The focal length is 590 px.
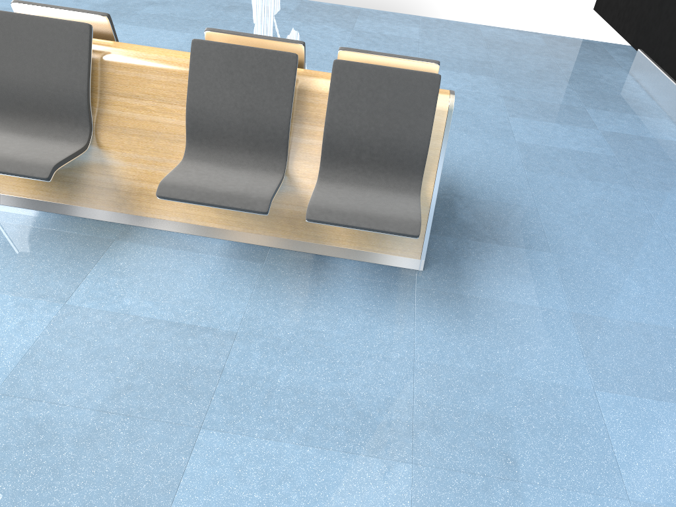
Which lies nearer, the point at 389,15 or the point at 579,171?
the point at 579,171

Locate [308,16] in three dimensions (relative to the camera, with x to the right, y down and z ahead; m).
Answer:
(-0.34, -2.70, 6.68)

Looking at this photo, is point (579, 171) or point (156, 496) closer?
point (156, 496)

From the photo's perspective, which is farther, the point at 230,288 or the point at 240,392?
the point at 230,288

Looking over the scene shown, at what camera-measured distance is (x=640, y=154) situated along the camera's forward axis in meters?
4.43

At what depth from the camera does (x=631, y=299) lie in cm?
291

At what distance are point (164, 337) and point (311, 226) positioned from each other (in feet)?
3.01

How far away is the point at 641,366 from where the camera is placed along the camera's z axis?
252cm

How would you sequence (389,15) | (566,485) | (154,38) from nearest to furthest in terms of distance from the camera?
1. (566,485)
2. (154,38)
3. (389,15)

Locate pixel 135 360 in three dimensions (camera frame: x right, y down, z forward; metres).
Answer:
(-0.78, 0.41, 2.24)

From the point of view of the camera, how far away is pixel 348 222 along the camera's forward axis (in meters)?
2.48

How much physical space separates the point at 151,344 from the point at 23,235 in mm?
1017

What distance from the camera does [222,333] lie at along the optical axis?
2.41 meters

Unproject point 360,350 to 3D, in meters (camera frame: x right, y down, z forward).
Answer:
(0.09, 0.40, 2.41)

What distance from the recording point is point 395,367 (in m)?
2.36

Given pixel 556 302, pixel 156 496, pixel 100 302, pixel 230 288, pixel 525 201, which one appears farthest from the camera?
pixel 525 201

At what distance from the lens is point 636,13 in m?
7.21

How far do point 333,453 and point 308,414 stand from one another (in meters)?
0.18

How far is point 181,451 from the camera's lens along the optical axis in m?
1.94

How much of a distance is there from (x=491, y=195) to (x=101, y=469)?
8.80 feet

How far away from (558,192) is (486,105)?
1.45m

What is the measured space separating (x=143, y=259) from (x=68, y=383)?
0.77m

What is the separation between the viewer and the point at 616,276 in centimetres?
306
